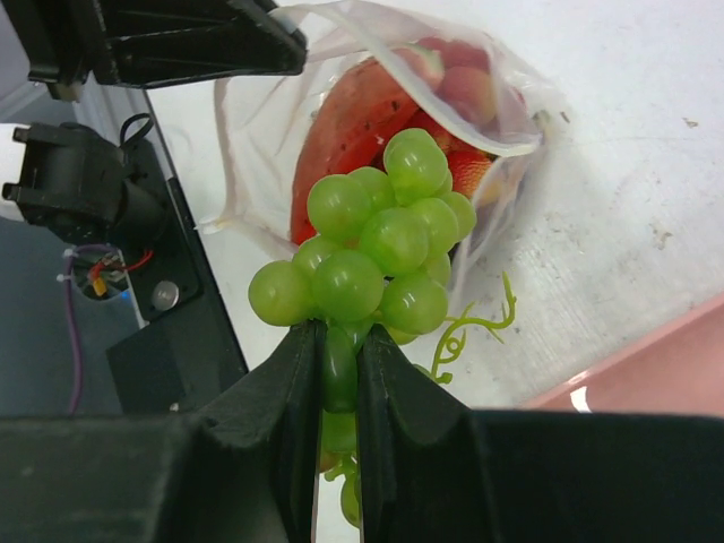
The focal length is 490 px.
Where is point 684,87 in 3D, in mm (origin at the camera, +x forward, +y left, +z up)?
(394, -258, 147)

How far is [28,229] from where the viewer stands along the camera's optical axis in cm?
55.9

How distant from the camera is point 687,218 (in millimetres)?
373

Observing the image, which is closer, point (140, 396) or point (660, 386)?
point (660, 386)

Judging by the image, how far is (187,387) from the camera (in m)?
0.46

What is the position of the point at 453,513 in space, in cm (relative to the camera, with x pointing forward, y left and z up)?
(4.0, -0.7, -2.0)

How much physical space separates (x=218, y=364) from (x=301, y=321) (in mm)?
346

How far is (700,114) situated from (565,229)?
13.6 cm

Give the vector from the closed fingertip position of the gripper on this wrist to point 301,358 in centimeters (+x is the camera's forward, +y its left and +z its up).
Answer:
(-4.1, 0.6, -0.1)

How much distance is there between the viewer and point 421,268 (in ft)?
0.45

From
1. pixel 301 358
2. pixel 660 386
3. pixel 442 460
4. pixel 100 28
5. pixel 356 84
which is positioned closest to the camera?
pixel 442 460

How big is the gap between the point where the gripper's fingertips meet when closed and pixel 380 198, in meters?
0.04

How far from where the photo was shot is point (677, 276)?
36.6 cm

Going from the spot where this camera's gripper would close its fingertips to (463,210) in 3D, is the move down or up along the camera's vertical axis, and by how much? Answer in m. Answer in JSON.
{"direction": "up", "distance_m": 0.037}

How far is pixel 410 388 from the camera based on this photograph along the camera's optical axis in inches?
3.58

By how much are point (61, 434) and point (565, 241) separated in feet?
1.33

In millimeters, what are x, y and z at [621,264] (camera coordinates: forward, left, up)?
(378, -198, 6)

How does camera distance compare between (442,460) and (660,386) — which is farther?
(660,386)

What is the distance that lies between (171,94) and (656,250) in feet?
1.66

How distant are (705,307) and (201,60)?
1.203ft

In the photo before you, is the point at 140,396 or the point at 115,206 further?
the point at 140,396

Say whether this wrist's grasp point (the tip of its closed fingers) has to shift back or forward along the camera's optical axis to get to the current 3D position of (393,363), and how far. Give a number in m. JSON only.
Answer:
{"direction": "back", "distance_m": 0.045}

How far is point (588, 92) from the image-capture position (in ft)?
1.36

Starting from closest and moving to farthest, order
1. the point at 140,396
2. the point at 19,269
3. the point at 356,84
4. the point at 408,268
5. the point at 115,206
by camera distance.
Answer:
the point at 408,268 < the point at 356,84 < the point at 115,206 < the point at 140,396 < the point at 19,269

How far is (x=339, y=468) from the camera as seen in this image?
138 millimetres

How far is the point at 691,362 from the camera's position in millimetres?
350

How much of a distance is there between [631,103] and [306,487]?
42.5 cm
